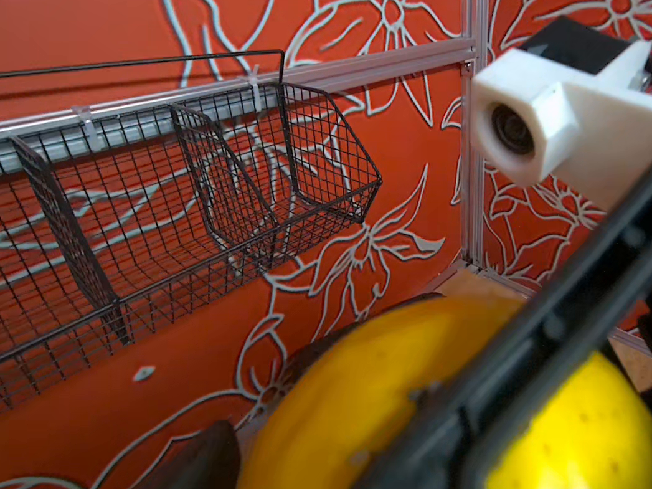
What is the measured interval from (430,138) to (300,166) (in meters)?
0.259

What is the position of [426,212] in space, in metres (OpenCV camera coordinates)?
(0.186, -0.055, 0.745)

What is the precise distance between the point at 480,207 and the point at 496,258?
109 mm

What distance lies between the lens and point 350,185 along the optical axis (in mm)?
616

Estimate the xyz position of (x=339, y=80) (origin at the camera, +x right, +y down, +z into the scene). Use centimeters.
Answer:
(2.0, -19.4, 52.5)

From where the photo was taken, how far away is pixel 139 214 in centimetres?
46.9

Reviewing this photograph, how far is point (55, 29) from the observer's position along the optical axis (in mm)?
382

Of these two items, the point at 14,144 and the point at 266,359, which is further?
the point at 266,359

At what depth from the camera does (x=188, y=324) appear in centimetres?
54.5

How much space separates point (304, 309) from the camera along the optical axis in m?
0.641

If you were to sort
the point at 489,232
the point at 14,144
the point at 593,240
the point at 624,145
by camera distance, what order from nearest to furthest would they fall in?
the point at 593,240
the point at 624,145
the point at 14,144
the point at 489,232

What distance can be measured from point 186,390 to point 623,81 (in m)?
0.565

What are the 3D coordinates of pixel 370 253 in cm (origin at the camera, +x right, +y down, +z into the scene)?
(7.7, 1.2, 68.8)

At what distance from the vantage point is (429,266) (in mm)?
800

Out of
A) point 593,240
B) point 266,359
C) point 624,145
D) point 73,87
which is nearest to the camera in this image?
point 593,240

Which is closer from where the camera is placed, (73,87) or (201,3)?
(73,87)

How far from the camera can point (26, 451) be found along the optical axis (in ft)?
1.616

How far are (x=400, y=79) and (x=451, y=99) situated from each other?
0.445 ft

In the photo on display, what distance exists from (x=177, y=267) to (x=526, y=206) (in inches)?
22.21

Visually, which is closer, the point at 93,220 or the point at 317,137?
the point at 93,220

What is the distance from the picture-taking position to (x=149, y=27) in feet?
1.353

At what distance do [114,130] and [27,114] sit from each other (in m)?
0.057

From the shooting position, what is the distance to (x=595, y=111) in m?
0.097
